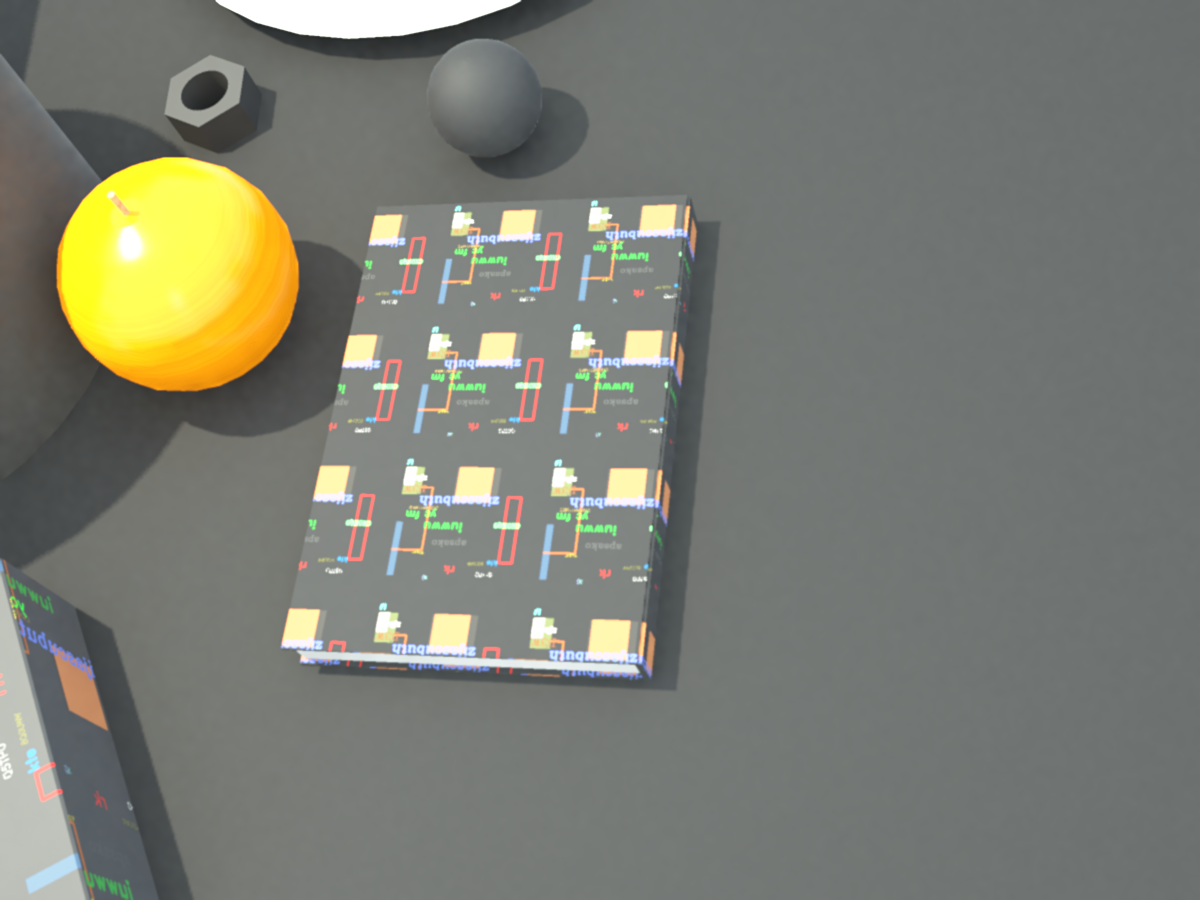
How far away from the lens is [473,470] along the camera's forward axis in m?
0.472

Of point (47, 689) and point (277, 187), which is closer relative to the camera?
point (47, 689)

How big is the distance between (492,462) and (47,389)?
0.579ft

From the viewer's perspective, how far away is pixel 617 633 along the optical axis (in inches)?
17.15

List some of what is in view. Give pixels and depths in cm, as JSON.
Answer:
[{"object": "nut", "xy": [207, 91], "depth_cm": 59.1}]

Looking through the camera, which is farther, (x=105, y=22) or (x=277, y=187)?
(x=105, y=22)

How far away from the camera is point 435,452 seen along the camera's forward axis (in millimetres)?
478

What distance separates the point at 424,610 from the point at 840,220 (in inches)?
7.76

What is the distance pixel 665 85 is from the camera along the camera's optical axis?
0.548 meters

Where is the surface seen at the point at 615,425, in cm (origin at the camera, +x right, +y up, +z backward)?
(0.5, 0.8, -46.8)

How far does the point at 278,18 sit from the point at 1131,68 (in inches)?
13.03

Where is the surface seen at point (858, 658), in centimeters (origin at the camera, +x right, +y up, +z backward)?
(7.7, -6.2, -43.2)

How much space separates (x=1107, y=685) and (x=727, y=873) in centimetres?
12.1

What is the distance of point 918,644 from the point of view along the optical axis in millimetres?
430

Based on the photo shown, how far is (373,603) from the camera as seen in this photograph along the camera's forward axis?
458 millimetres

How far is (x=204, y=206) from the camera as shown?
478mm

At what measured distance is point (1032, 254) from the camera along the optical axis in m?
0.481

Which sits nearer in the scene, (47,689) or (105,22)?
(47,689)
